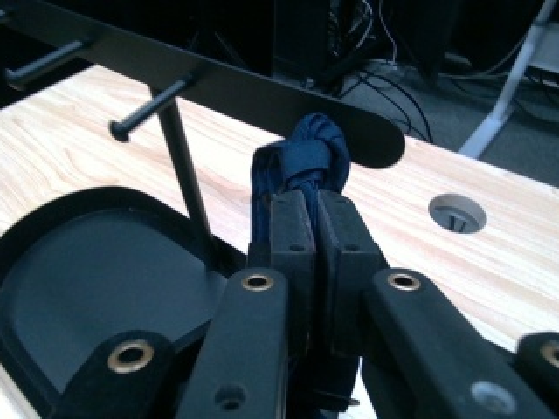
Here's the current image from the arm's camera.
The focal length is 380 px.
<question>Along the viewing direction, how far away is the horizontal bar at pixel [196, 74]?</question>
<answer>Maybe 0.154 m.</answer>
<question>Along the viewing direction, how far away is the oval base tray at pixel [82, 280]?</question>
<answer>Maybe 0.304 m.</answer>
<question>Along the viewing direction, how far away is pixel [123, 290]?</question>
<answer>Maybe 0.296 m.</answer>
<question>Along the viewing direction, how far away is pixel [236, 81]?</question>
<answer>Maybe 0.145 m.</answer>
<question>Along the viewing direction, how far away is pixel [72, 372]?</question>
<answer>Maybe 0.254 m.</answer>
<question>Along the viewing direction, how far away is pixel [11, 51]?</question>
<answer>Maybe 0.751 m.</answer>
